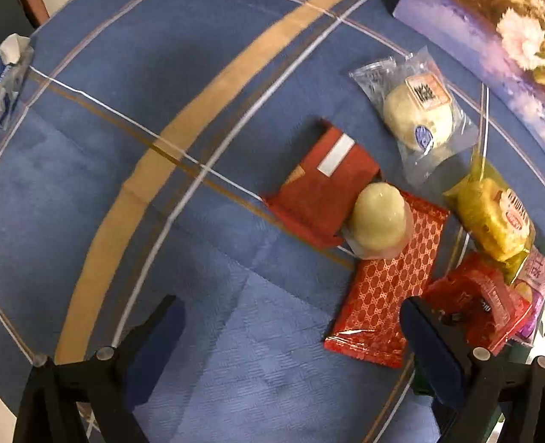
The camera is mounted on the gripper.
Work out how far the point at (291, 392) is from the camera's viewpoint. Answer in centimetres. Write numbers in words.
fourteen centimetres
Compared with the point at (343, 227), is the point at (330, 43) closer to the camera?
no
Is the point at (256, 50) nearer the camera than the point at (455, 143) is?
no
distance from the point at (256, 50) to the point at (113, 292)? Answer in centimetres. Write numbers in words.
twenty-two centimetres
